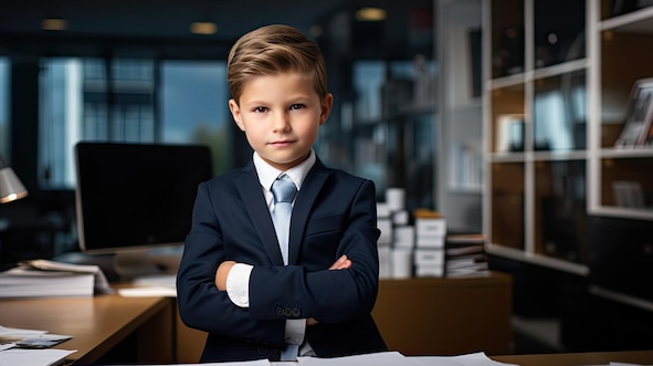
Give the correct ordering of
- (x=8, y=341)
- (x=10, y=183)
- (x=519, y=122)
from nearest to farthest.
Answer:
(x=8, y=341) < (x=10, y=183) < (x=519, y=122)

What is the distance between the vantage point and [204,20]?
5.31 meters

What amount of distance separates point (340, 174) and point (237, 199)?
21cm

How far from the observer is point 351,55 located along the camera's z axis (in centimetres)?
539

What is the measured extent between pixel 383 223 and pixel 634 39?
5.40 ft

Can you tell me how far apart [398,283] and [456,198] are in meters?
2.86

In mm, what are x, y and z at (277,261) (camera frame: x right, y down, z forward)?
(-89, 144, 1431)

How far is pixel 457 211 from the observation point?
216 inches

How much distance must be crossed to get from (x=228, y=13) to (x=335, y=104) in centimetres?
96

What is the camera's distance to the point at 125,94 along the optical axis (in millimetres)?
5233

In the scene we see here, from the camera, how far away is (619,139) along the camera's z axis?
3.64 metres

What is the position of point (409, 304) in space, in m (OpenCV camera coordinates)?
(0.29, 0.42, 2.70)

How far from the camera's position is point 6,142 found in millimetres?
5051

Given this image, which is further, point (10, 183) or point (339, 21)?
point (339, 21)

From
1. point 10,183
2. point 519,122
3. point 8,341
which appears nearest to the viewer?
point 8,341

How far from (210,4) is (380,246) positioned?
3020 millimetres

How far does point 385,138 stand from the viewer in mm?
5458

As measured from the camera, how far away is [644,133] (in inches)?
133

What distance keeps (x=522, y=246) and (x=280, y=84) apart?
3.57 metres

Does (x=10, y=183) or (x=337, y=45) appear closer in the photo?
(x=10, y=183)

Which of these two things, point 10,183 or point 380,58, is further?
point 380,58

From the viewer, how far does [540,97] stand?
4.40m

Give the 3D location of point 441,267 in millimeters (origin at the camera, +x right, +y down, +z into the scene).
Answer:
(418, 305, 2832)
